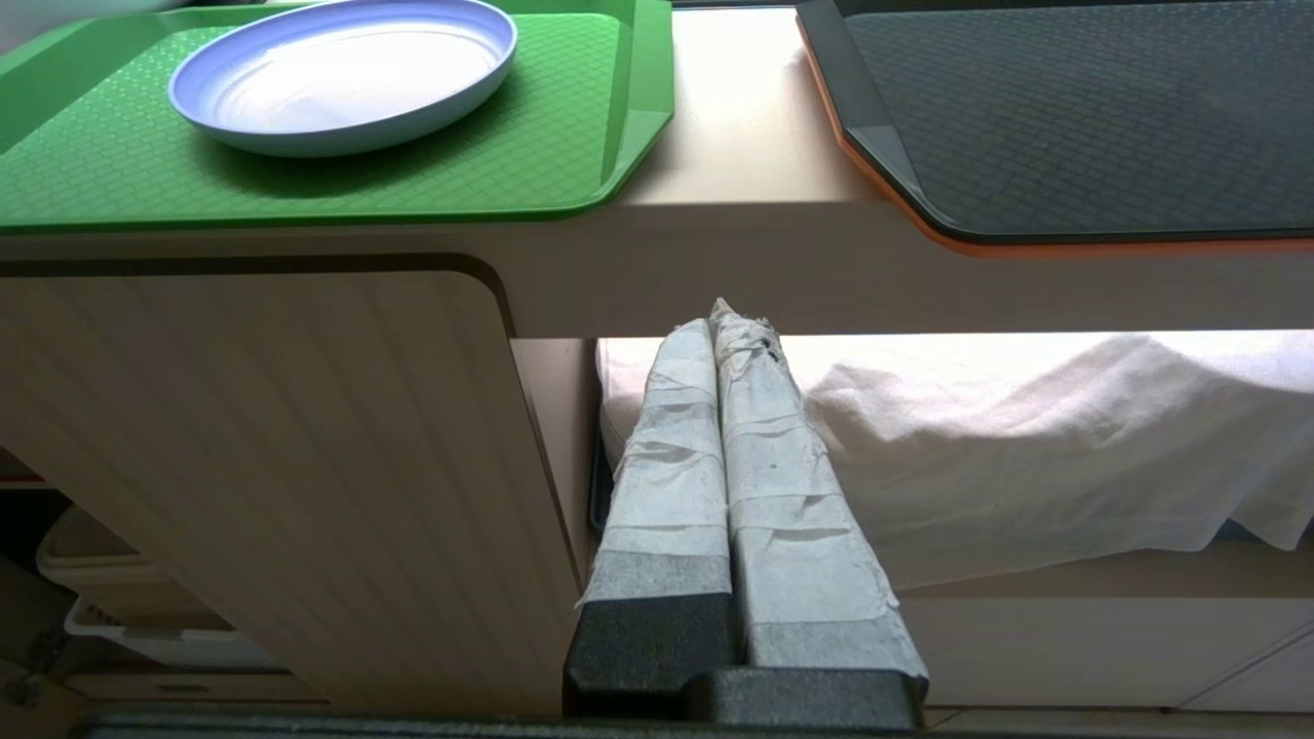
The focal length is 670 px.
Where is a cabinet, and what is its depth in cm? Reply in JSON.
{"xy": [267, 461], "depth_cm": 49.1}
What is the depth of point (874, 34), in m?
0.43
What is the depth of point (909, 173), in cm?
28.6
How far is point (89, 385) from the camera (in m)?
0.43
